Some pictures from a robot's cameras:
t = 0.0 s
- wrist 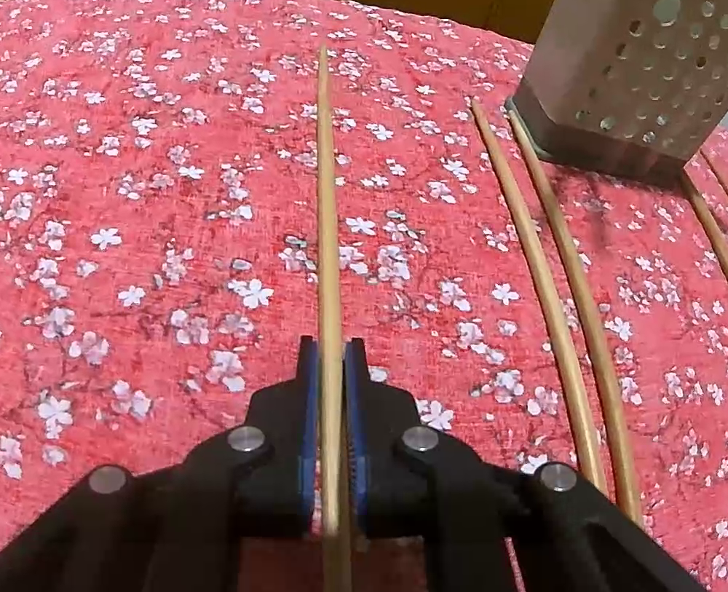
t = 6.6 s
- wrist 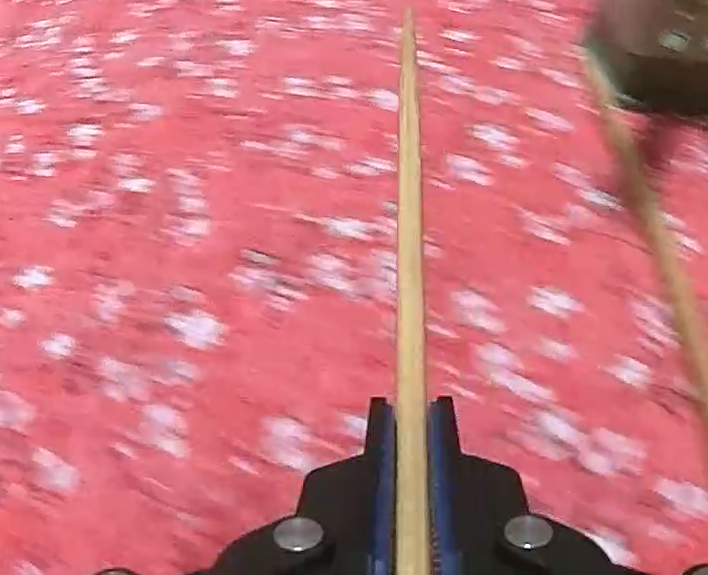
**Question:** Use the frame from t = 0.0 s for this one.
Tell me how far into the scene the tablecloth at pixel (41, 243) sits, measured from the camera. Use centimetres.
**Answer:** Depth: 12.9 cm.

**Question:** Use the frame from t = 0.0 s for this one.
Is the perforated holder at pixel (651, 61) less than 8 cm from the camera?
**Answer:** No.

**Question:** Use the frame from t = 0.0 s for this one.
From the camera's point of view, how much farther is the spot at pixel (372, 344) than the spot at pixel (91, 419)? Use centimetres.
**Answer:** My estimate is 3.5 cm.

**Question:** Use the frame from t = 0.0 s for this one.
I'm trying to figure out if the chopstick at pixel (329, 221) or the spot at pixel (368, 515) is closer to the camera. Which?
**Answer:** The spot at pixel (368, 515) is nearer.

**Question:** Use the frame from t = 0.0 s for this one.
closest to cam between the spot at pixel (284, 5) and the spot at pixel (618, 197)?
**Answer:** The spot at pixel (618, 197) is nearer the lens.

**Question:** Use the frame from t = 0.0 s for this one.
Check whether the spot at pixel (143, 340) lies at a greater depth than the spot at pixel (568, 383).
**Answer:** No.

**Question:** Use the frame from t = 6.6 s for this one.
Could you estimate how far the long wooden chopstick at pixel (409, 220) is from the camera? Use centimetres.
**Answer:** I'd say 15.6 cm.

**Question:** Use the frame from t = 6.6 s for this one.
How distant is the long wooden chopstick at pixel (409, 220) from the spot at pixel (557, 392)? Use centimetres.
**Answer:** Estimated: 5.8 cm.

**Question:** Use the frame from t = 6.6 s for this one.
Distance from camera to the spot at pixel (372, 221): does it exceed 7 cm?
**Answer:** Yes.

